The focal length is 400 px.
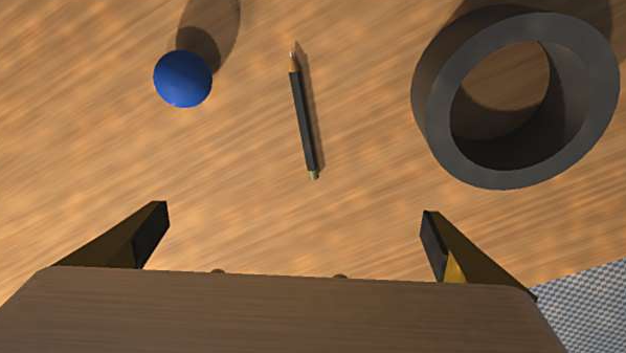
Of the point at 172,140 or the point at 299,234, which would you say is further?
the point at 299,234

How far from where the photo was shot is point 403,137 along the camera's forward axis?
0.942ft

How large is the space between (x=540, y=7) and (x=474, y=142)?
0.298ft

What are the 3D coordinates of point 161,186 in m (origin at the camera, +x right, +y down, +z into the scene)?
(-0.122, 0.008, 0.315)

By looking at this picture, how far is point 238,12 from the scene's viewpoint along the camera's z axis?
25.1 cm

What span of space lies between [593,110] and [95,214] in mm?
362

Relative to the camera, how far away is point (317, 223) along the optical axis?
326 millimetres

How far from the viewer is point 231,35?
258mm

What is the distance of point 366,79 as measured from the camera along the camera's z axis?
26.8 cm

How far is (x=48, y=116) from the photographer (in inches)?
11.44

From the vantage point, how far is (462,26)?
0.23m

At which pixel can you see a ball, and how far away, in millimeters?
(182,79), 237 millimeters

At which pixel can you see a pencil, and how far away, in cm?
(303, 118), 27.5 cm

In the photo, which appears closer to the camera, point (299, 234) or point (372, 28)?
point (372, 28)

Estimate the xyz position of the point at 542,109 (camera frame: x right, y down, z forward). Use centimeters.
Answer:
(15.3, -4.5, 26.7)

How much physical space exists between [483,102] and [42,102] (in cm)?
31.4

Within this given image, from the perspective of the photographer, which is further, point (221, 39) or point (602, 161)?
point (602, 161)

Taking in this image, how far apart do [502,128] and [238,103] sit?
0.19m

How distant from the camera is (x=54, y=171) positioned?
31.3cm
